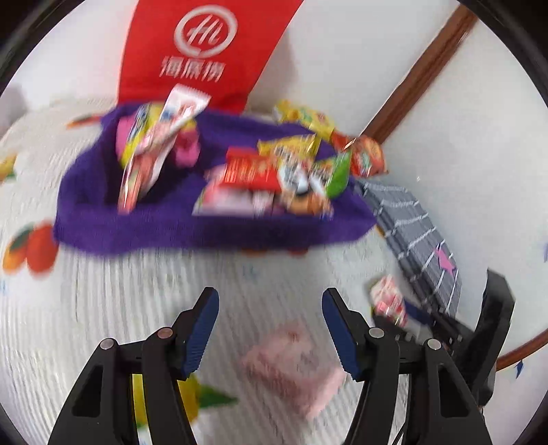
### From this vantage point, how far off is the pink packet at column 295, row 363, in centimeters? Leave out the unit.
12.7

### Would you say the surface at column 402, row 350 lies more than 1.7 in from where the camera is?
Yes

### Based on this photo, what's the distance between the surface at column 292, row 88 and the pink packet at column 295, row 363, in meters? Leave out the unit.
0.526

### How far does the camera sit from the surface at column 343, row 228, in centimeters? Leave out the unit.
22.4

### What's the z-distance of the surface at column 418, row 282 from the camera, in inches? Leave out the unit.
10.5

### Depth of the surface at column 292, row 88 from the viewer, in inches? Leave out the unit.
16.1

